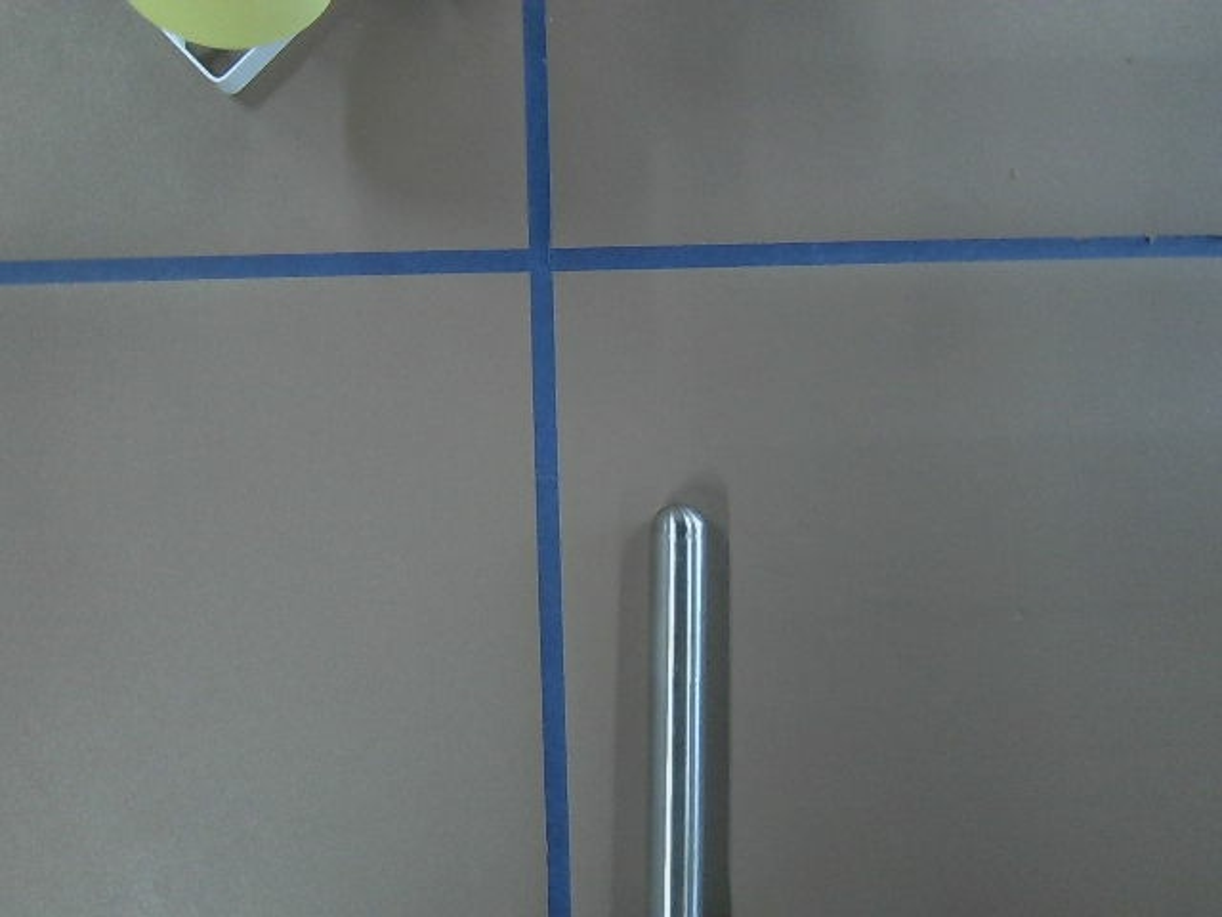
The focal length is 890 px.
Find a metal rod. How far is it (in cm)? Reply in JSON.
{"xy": [680, 533], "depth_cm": 37.0}
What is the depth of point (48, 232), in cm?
37.4
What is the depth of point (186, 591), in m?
0.378
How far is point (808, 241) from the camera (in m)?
0.384
